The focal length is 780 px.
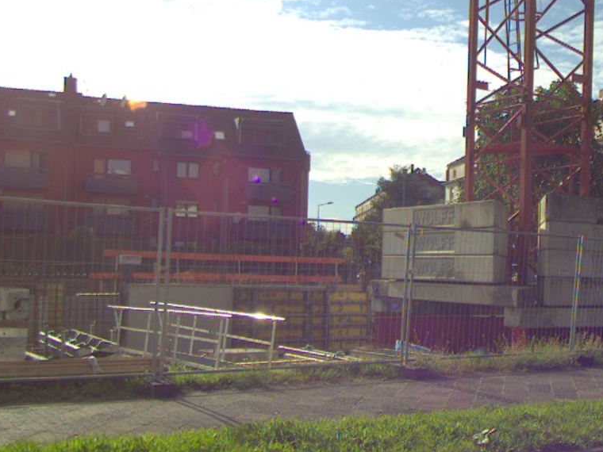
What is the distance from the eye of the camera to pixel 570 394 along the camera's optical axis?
9138 mm

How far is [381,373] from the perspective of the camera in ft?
33.2

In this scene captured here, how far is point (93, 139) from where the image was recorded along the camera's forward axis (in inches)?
2230

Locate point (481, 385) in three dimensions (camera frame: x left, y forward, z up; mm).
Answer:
(-2225, 9469, -1904)

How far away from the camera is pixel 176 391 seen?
8.62 metres

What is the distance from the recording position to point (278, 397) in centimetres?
838

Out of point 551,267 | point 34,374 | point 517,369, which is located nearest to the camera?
point 34,374

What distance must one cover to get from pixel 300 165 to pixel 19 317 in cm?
5268

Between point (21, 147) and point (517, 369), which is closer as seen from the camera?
point (517, 369)

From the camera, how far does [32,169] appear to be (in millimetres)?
54079

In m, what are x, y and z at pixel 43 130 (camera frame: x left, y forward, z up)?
(17.61, 55.30, 6.27)

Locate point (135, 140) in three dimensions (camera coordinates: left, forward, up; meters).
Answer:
(11.83, 57.38, 5.86)

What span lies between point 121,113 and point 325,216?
2102 inches

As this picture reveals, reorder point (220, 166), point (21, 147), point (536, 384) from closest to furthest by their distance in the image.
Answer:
point (536, 384) < point (21, 147) < point (220, 166)

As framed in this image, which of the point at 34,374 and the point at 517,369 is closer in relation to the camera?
the point at 34,374

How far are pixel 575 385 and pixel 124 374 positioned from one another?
5584 mm

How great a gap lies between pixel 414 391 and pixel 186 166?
166 feet

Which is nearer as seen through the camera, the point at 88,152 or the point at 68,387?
the point at 68,387

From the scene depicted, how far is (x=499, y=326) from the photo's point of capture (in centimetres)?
1784

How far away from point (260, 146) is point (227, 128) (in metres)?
3.17

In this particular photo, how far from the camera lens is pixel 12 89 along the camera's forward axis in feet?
198

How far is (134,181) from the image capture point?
190 feet

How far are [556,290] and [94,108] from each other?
48.2 metres
